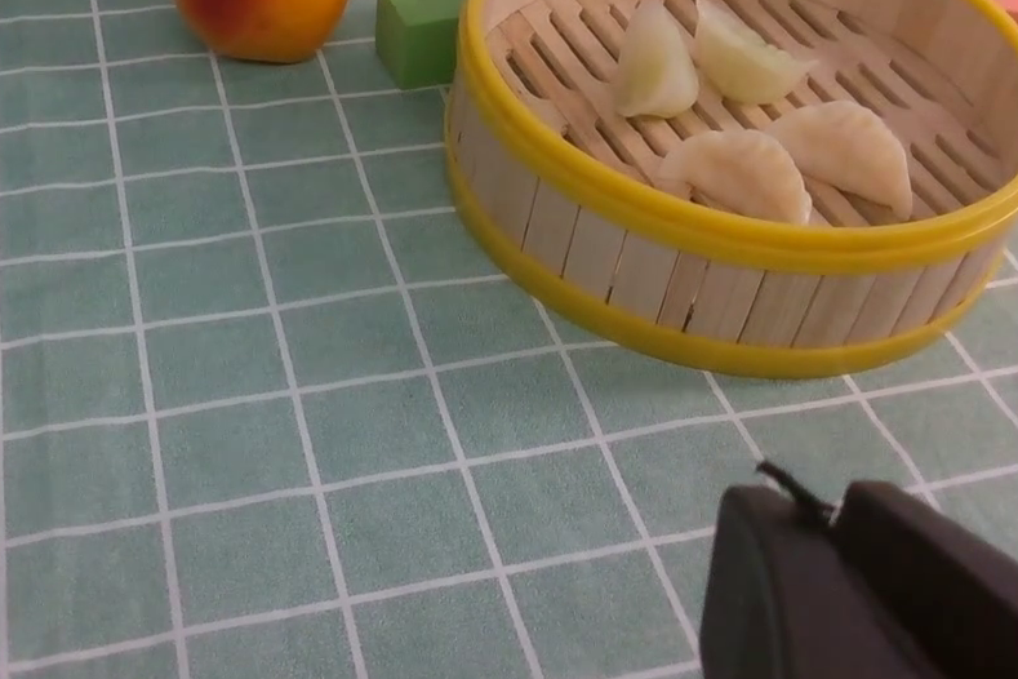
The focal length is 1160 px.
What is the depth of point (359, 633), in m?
0.342
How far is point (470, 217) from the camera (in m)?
0.454
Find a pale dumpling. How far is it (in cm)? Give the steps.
Pixel: (656, 79)
Edge pixels: (616, 72), (687, 48)
Size in pixels = √((687 - 616)² + (72 - 48)²) = 75 px
Physical size ≈ 2.9 cm
Distance from the camera = focal length × physical size / size in pixels = 1160 × 2.9 / 75 = 44.9 cm
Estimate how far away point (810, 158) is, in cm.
45.2
